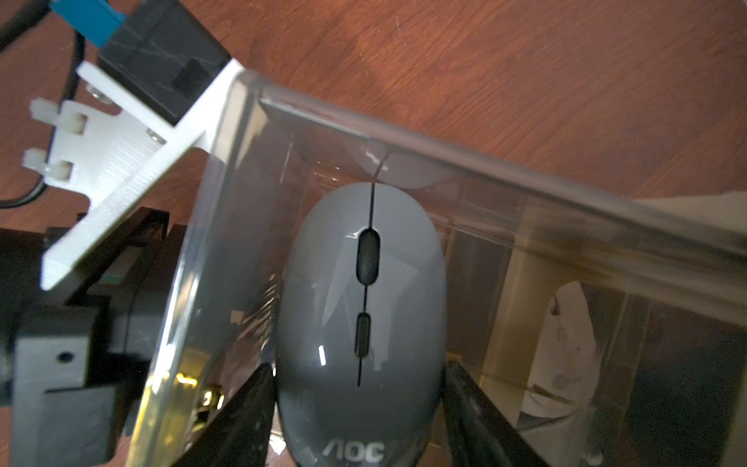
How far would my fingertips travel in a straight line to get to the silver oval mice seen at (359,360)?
approx 2.2 centimetres
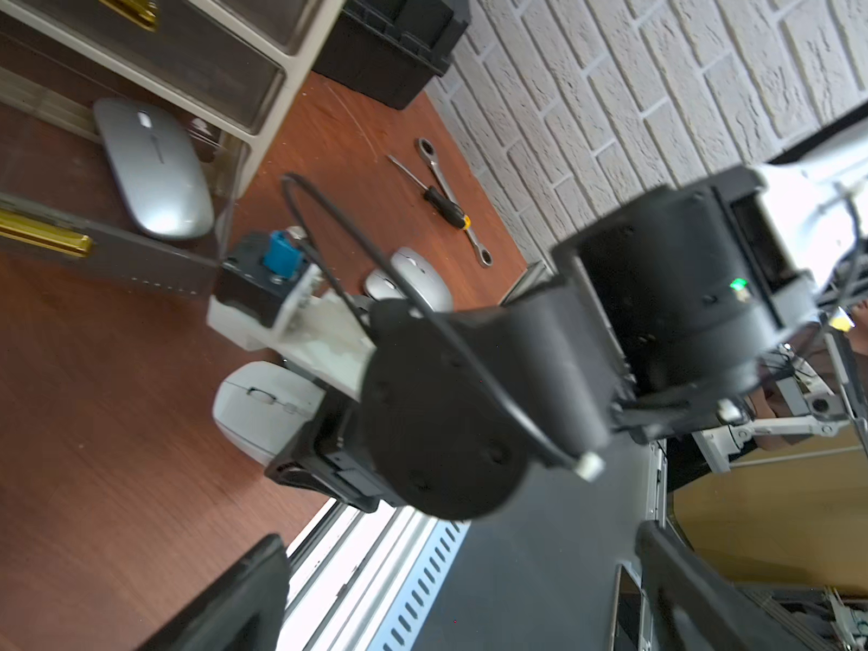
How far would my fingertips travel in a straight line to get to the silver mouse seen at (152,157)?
approx 34.2 centimetres
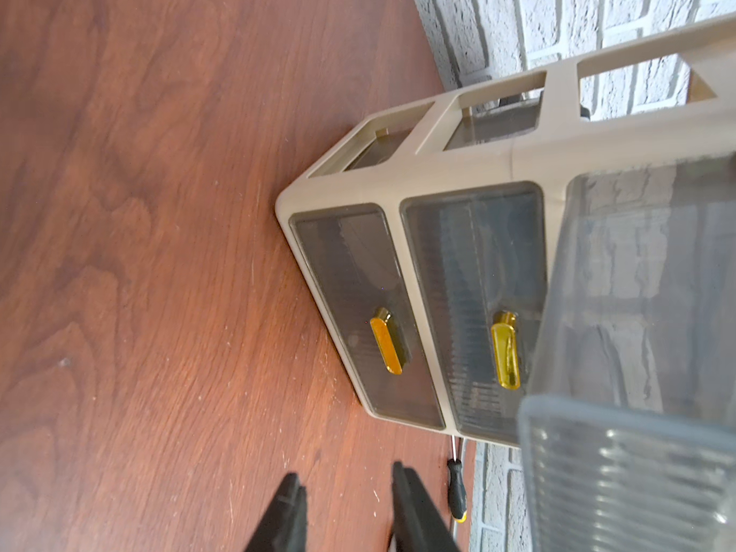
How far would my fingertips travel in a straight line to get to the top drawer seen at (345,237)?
approx 13.7 centimetres
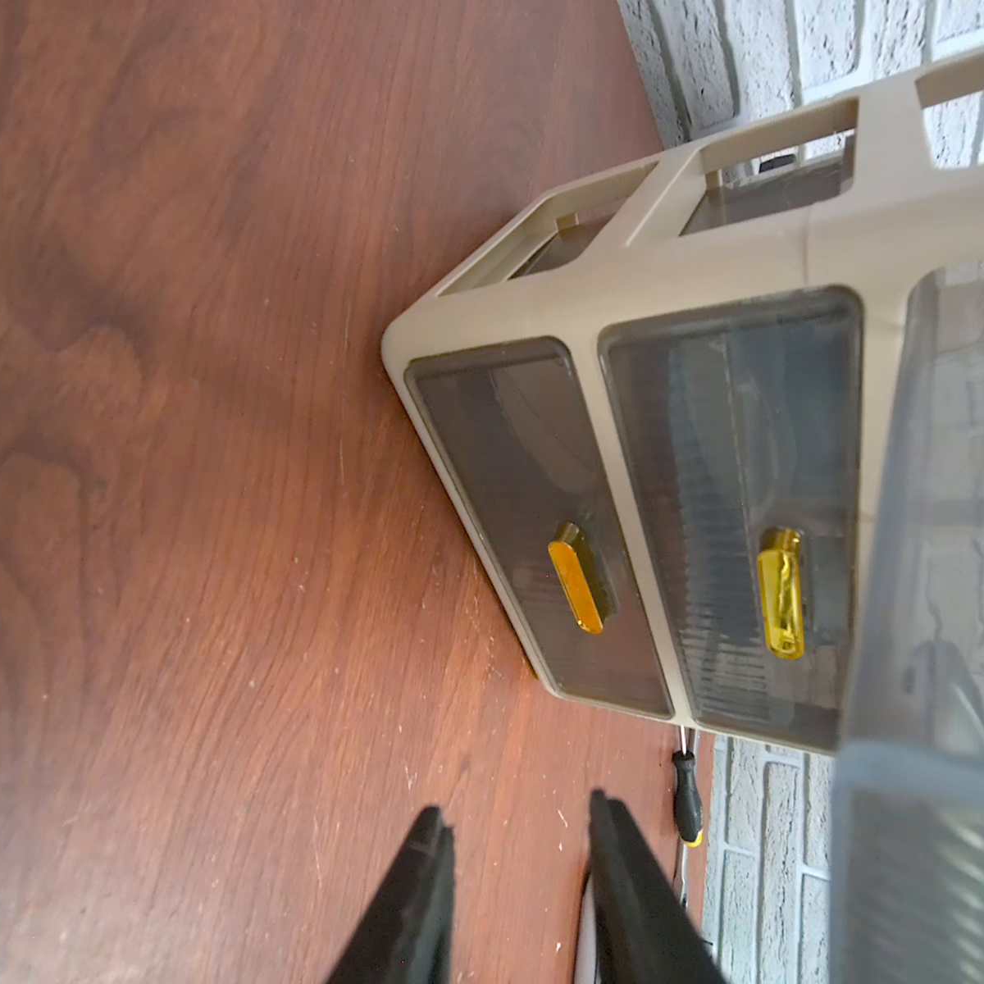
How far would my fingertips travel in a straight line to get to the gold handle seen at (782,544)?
approx 11.5 centimetres
